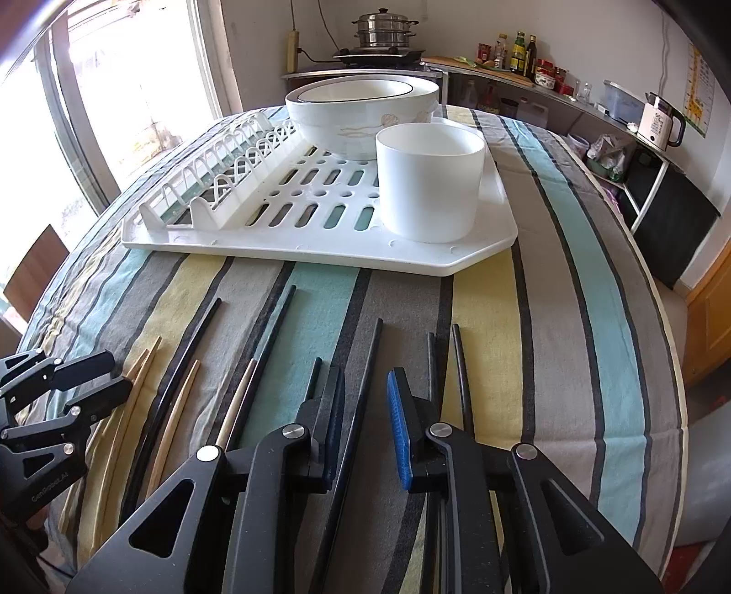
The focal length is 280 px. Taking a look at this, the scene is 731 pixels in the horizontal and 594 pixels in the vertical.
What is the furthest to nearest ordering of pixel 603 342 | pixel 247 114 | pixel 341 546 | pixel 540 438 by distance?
pixel 247 114, pixel 603 342, pixel 540 438, pixel 341 546

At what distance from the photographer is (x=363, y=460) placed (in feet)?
0.372

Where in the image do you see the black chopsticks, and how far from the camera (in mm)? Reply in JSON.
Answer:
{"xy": [363, 390], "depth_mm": 133}

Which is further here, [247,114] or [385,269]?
[247,114]

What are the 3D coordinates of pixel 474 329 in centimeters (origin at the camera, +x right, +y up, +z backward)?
(6.2, -1.3, -14.9)

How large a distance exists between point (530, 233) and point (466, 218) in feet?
0.262

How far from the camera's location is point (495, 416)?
120 millimetres

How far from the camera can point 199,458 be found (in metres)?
0.059

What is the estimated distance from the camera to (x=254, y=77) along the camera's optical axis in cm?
83.0

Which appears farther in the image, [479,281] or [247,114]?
[247,114]

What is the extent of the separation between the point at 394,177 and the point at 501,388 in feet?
0.420

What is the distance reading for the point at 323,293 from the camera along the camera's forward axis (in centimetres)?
16.8

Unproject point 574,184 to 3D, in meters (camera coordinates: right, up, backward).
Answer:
(0.255, 0.147, -0.245)

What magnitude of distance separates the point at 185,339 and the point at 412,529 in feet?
0.547

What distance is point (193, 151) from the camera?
1.198ft

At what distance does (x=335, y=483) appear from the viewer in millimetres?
107

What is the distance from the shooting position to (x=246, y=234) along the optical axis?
0.628 feet

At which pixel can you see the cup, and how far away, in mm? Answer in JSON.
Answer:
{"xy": [430, 183], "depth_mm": 138}

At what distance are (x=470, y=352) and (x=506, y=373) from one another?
0.023 meters
